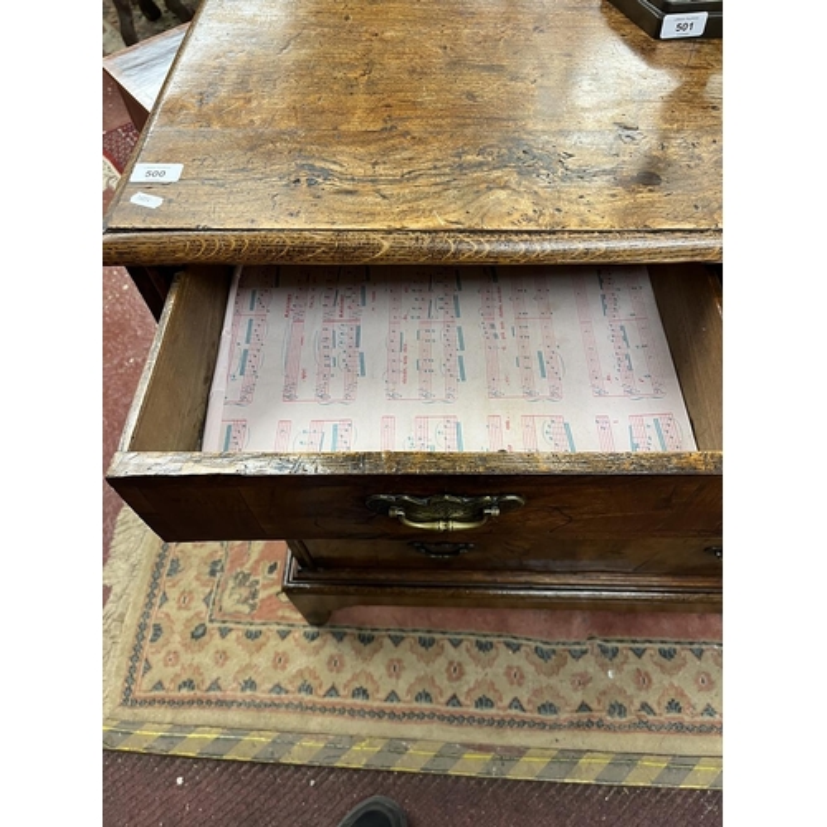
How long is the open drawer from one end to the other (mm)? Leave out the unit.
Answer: 410
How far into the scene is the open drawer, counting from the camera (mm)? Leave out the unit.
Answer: 566
